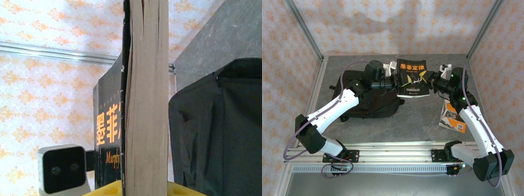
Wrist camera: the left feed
The alignment correction needed for the pale page block at column 145, row 121 in the gripper's frame is 0.0 inches left and 1.6 inches up.
The fingertips would come level with the dark bag at column 229, row 142 after a forward move of 9.7 inches.
Lining my fingers up with the dark bag at column 229, row 142 takes a sideways move of 5.9 inches right.
The pale page block at column 145, row 121 is at a depth of 2.6 inches.
